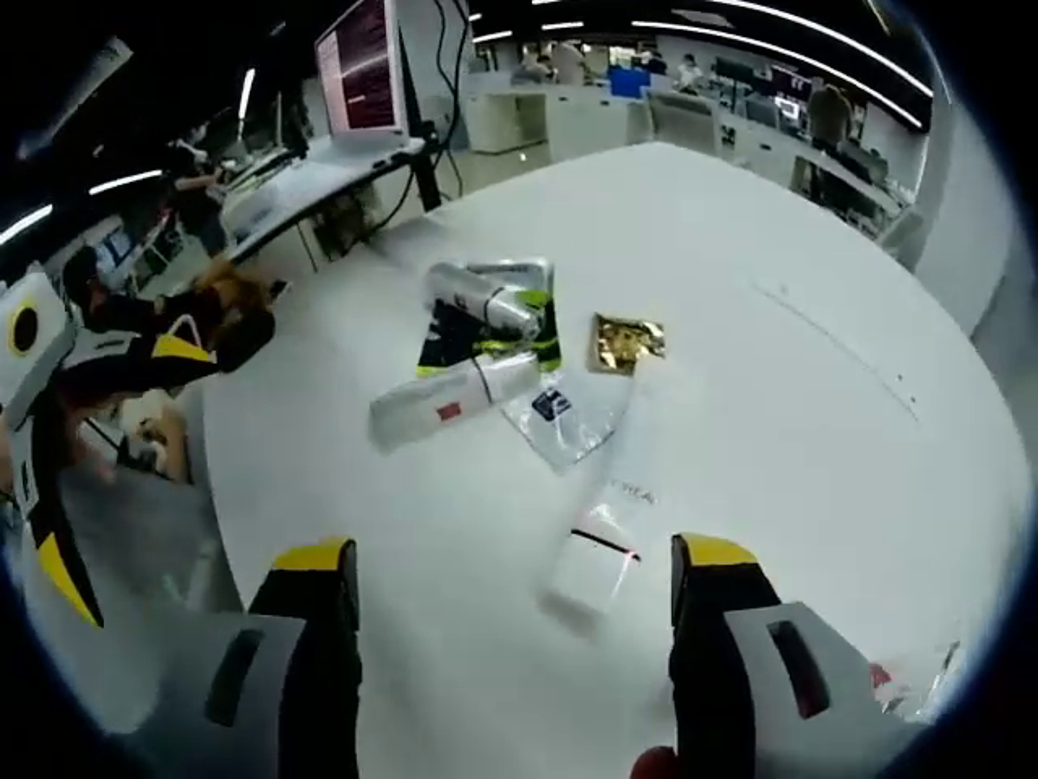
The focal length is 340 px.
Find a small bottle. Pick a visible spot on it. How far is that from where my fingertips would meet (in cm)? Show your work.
Where the fingertips would meet: at (541, 531), depth ≈ 12.8 cm
Small bottle: at (430, 404), depth ≈ 22.7 cm
Ahead = object depth - fingertip depth = 22.7 - 12.8 = 9.9 cm
Right of the fingertips ≈ -6.7 cm
Down from the fingertips ≈ -4.6 cm
Total distance = √(ahead² + right² + down²) = √(9.9² + (-6.7)² + (-4.6)²) = 12.8 cm
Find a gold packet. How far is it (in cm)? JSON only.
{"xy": [621, 341], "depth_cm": 27.4}
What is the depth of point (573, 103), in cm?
190.4
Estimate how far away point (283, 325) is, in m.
0.356
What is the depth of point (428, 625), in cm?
16.4
